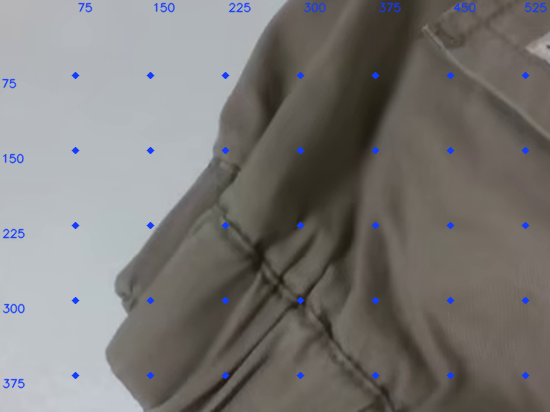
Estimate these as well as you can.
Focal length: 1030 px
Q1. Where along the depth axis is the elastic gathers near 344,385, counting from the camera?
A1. That's 0.220m.

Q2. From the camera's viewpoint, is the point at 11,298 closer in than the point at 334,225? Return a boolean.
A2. false

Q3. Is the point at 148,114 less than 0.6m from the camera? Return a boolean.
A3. true

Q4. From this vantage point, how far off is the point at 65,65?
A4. Approximately 0.311m.

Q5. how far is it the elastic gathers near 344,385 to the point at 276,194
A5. Around 0.044m.

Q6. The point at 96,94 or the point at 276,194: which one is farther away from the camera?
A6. The point at 96,94 is the more distant one.

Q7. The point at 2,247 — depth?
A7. Close to 0.296m.

